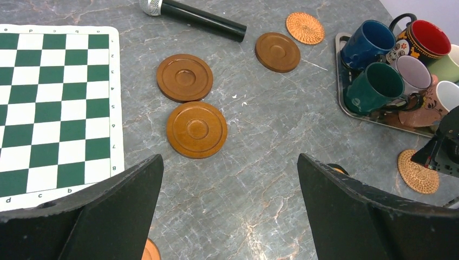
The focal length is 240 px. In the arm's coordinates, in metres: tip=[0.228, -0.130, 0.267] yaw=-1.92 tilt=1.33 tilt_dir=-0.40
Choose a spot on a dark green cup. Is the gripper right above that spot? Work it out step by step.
Dark green cup: pixel (370, 89)
Going straight down, the gripper lands at: (198, 209)
Error right in the picture: about 0.317 m
Error up in the picture: about 0.225 m
Picture right, in the arm's axes = (cos(yaw), sin(yaw)) = (cos(-1.92), sin(-1.92)) = (-0.342, -0.940)
Picture up, in the arm's axes = (-sin(yaw), cos(yaw)) = (0.940, -0.342)
Move = error right * picture right + error up * picture up = 0.317 * (-0.342, -0.940) + 0.225 * (0.940, -0.342) = (0.103, -0.375) m
New position = tip + move = (0.228, -0.130) + (0.103, -0.375) = (0.331, -0.505) m
Distance to move = sqrt(0.103^2 + (-0.375)^2) = 0.389 m
Lined up (within 0.02 m)? 0.389 >= 0.02, so no
